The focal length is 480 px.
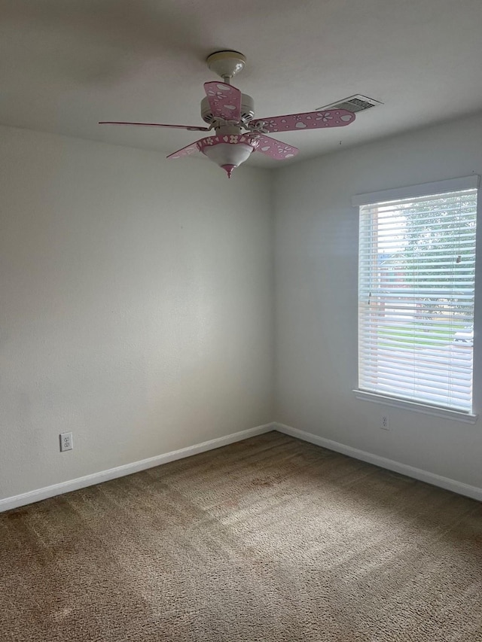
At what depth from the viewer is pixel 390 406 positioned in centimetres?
368

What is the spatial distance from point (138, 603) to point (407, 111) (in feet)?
10.2

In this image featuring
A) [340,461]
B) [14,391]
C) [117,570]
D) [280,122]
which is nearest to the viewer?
[280,122]

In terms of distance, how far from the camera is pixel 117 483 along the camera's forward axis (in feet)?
11.7

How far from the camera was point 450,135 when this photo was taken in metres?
3.19

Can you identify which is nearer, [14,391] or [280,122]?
[280,122]

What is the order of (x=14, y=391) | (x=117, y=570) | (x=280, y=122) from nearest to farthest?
1. (x=280, y=122)
2. (x=117, y=570)
3. (x=14, y=391)

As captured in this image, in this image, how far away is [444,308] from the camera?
3.31m

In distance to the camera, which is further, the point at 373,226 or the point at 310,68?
the point at 373,226

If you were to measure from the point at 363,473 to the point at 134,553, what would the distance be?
1823mm

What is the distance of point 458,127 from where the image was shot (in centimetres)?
314

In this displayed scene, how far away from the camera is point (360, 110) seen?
9.57 feet

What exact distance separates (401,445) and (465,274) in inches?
53.5

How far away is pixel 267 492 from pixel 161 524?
806mm

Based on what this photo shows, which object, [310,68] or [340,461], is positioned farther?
[340,461]

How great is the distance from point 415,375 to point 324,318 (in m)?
0.95

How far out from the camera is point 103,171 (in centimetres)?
349

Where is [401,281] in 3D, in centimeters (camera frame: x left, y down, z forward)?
(-119, -29, 356)

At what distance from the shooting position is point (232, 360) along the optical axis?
4344 mm

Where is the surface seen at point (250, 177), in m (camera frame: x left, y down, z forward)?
(-0.09, -1.30, 4.36)

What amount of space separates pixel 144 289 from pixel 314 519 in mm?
2063

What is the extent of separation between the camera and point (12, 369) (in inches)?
125

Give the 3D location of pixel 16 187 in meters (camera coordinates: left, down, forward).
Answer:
(1.47, -0.88, 3.13)
